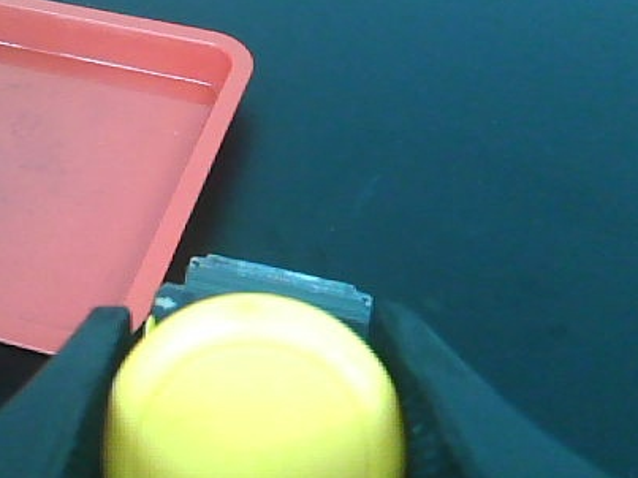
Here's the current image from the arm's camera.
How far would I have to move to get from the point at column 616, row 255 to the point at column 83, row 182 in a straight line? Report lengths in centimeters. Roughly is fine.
32 cm

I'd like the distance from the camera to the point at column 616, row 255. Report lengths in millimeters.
473 mm

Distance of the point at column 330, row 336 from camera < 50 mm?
Nope

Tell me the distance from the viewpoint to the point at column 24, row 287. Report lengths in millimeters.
417 mm

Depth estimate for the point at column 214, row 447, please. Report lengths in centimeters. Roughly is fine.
8 cm

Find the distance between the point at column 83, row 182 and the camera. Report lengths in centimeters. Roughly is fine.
47 cm

